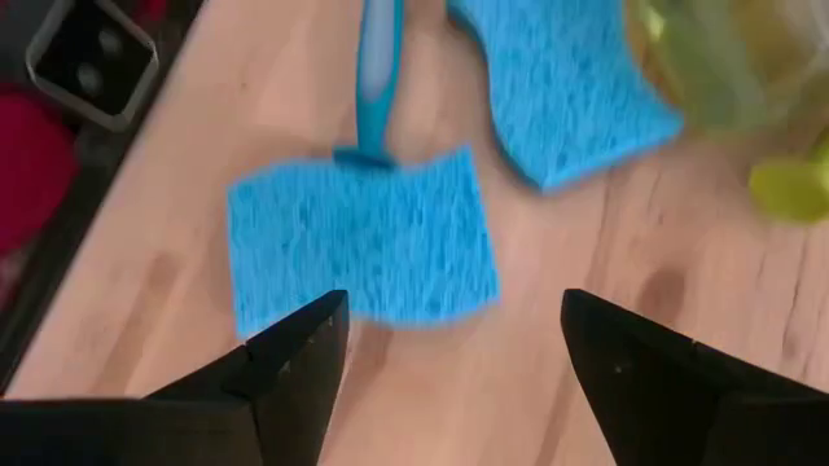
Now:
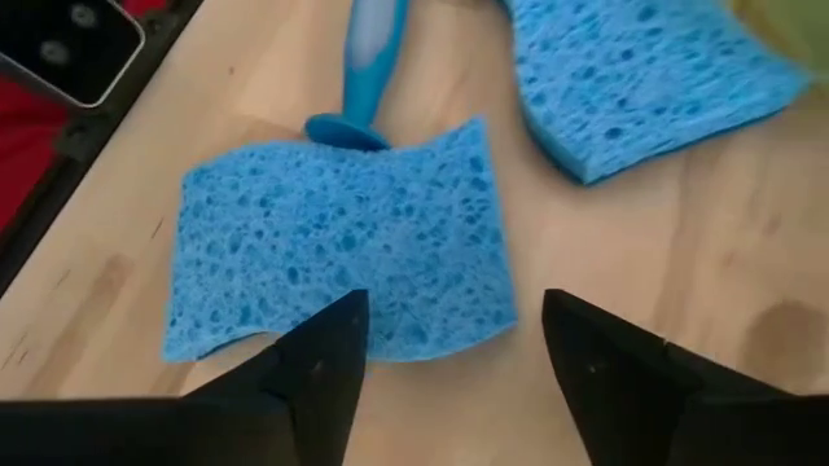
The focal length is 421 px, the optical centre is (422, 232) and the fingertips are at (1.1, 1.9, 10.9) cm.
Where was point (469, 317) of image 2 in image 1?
[468, 295]
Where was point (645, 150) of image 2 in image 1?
[583, 171]
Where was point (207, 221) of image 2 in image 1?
[257, 228]
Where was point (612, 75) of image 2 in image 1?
[561, 113]
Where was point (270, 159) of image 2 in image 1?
[302, 178]
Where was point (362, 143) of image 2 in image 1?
[376, 164]
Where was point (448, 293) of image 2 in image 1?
[453, 278]
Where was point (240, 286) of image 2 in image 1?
[294, 278]
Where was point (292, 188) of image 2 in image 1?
[324, 200]
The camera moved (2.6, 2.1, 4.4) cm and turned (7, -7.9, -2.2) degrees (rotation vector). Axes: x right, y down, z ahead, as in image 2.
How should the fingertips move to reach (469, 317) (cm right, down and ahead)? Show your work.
In image 1: (468, 295)
Lens distortion: small
Without the rotation = (468, 295) rotated by (-7, 7.9, 2.2) degrees = (527, 354)
Parallax in x = 527 - 469 = 58 px
Pixels from centre = 527 - 422 = 105 px
Depth = (focal length * move right - pixels from centre * move ahead) / parallax = (421 * 2.6 - 105 * 4.4) / 58 = (1094.6 - 462) / 58 = 632.6 / 58 = 10.9 cm
Right of the camera = (x - centre x) * depth / focal length = (469 - 422) * 10.9 / 421 = 1.2 cm
Down from the camera = (y - centre y) * depth / focal length = (317 - 232) * 10.9 / 421 = 2.2 cm
From the fingertips = (right, down, depth) - fingertips = (1.2, 2.2, 10.9) - (1.1, 1.9, 10.9) = (0.1, 0.3, 0.0) cm
Is that point where the fingertips would close? yes
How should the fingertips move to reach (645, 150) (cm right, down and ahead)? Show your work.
In image 1: (583, 171)
Lens distortion: small
Without the rotation = (583, 171) rotated by (-7, 7.9, 2.2) degrees = (653, 228)
Parallax in y = 228 - 150 = 78 px
Pixels from centre = 228 - 232 = -4 px
Depth = (focal length * move down - pixels from centre * move ahead) / parallax = (421 * 2.1 - (-4) * 4.4) / 78 = (884.1 - (-17.6)) / 78 = 901.7 / 78 = 11.6 cm
Right of the camera = (x - centre x) * depth / focal length = (645 - 422) * 11.6 / 421 = 6.1 cm
Down from the camera = (y - centre y) * depth / focal length = (150 - 232) * 11.6 / 421 = -2.3 cm
From the fingertips = (right, down, depth) - fingertips = (6.1, -2.3, 11.6) - (1.1, 1.9, 10.9) = (5.0, -4.2, 0.7) cm
Is that point where the fingertips would close? no
